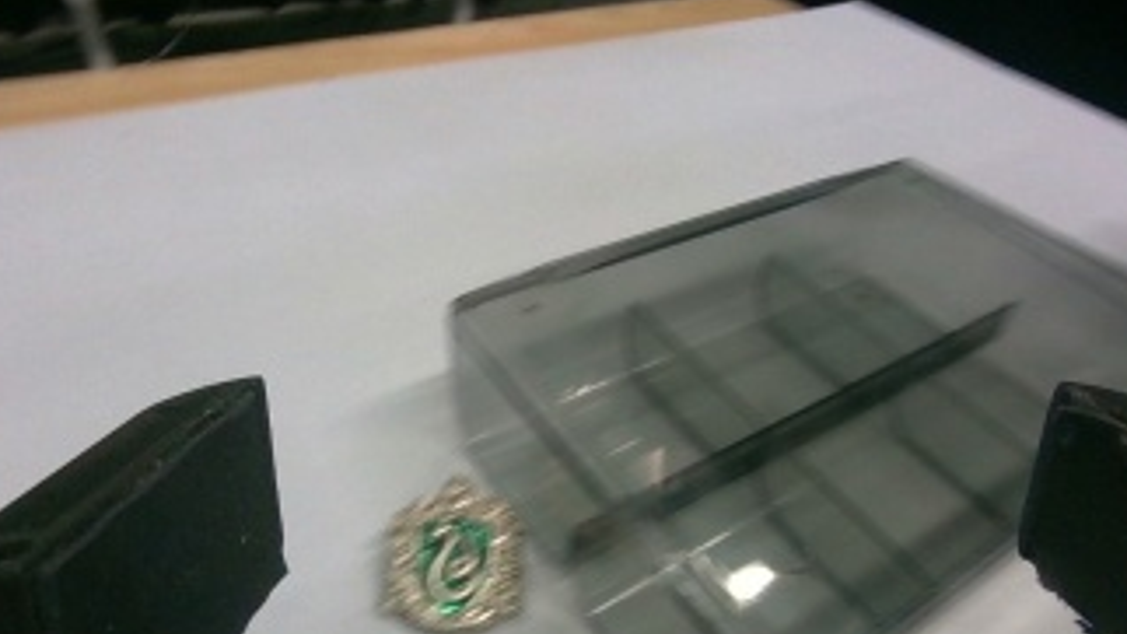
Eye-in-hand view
Along a one-metre shelf, which could you line up fewer of, end to end: the badge or the box @ [834, 432]?
the box
Should I tell someone to clear more table space for the box @ [834, 432] than for the badge?
yes
